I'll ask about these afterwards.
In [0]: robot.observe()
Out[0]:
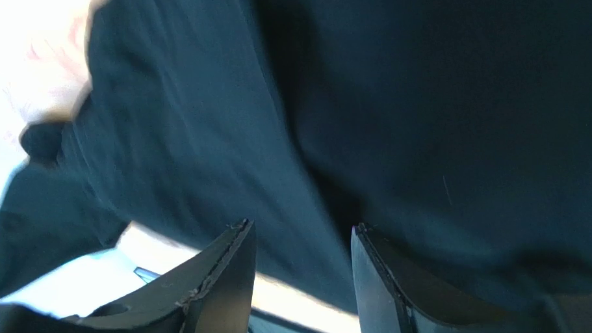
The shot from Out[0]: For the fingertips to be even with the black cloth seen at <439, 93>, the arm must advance 3.8 cm.
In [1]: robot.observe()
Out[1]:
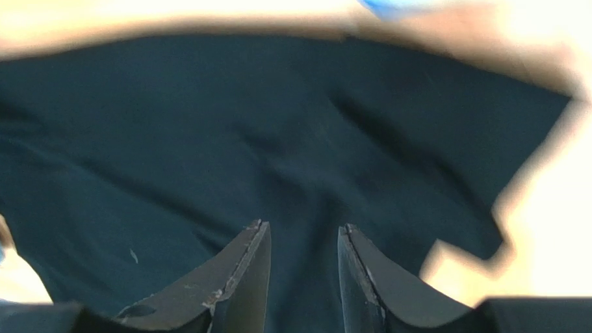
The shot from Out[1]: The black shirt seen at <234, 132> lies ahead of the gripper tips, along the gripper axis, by 16.6 cm.
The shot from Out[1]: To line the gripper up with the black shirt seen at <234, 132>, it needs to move 5.6 cm left.
